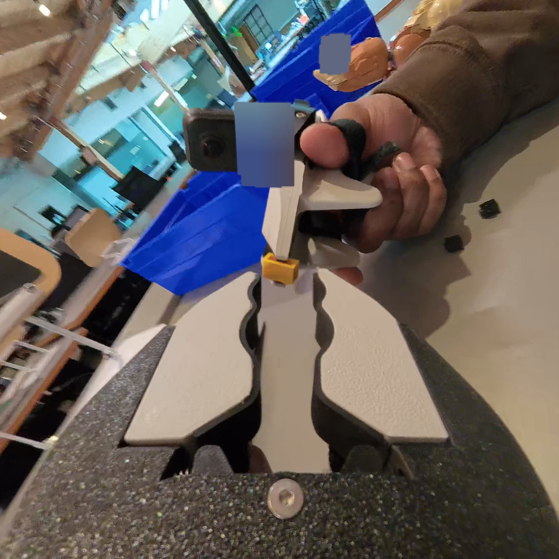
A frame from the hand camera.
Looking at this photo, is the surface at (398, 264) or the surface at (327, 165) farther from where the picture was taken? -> surface at (398, 264)
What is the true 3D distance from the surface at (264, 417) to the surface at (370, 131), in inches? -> 8.5
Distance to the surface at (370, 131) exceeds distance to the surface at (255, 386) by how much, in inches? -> 4.9
